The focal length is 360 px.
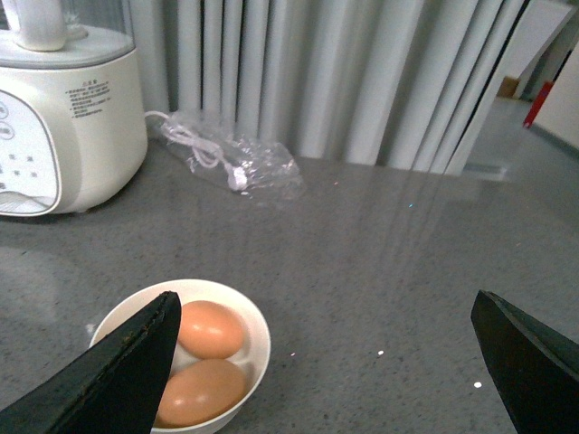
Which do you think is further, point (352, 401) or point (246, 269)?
point (246, 269)

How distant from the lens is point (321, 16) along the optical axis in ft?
1.761

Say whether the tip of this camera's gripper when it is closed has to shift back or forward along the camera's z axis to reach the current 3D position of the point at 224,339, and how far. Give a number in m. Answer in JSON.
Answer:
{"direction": "forward", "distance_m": 0.167}

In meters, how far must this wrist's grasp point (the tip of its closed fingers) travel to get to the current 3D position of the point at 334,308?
0.269

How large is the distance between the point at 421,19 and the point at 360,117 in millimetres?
171

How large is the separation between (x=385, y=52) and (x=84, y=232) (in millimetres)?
497

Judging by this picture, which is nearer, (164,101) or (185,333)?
(185,333)

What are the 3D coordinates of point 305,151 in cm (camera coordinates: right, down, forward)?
(2.7, -12.9, 66.3)

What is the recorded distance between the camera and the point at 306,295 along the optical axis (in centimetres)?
36.9

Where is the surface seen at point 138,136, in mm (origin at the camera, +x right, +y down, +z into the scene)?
(-193, -108, 455)

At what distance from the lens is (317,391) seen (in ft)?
0.930

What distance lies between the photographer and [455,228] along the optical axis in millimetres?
526

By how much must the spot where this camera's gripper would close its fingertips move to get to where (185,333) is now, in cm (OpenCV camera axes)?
(-8.6, 6.1, 16.8)

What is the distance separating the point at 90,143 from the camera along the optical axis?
1.194ft

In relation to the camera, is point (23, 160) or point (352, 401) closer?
point (352, 401)

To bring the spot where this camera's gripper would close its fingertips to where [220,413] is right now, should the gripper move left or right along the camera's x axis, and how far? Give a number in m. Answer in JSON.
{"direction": "left", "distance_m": 0.051}

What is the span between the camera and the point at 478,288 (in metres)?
0.418

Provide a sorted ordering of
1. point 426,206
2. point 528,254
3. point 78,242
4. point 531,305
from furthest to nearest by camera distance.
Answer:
1. point 426,206
2. point 528,254
3. point 531,305
4. point 78,242

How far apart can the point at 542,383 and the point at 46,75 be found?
39.1cm

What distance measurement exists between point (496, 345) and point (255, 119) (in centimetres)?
57.0

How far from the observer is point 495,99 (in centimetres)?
60.3

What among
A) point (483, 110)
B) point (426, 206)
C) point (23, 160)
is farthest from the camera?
point (483, 110)

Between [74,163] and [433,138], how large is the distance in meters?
0.560

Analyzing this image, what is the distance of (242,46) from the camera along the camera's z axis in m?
0.542

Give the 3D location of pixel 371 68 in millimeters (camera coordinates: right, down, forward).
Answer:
(131, -250, 584)

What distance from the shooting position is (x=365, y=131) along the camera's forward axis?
2.096ft

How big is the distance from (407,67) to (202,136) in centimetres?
34.9
